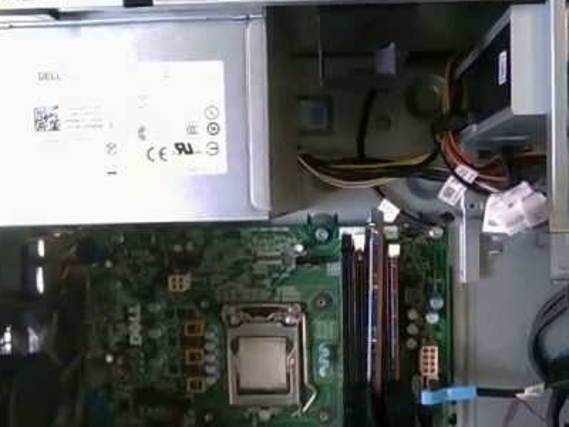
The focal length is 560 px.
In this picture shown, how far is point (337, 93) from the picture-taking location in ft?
1.189

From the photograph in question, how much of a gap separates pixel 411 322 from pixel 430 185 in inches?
3.49

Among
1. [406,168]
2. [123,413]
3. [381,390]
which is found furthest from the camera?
[123,413]

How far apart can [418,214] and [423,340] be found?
0.265ft

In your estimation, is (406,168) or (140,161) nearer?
(140,161)

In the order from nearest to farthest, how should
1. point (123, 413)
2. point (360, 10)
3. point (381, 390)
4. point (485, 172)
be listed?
point (381, 390) < point (360, 10) < point (485, 172) < point (123, 413)

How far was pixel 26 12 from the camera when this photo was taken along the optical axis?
216mm

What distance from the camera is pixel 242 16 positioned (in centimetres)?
21.6

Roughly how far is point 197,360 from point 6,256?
130mm

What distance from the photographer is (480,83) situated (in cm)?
25.4

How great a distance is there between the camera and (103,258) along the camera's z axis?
37.2 cm

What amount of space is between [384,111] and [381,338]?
0.471 ft

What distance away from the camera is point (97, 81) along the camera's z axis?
0.729ft

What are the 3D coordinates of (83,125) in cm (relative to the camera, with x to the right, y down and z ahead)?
(-7.7, -3.3, 22.3)

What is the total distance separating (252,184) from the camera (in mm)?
217

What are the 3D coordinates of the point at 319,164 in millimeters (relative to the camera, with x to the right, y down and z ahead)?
(22, -30, 344)

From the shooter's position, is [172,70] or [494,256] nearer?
[172,70]

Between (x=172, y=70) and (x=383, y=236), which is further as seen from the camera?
(x=383, y=236)

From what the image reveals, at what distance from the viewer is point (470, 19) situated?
23.3cm

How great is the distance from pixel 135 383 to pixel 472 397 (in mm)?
217

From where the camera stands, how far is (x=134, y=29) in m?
0.220

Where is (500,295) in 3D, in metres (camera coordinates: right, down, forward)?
(0.143, 0.054, 0.362)

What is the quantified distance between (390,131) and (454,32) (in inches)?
3.98
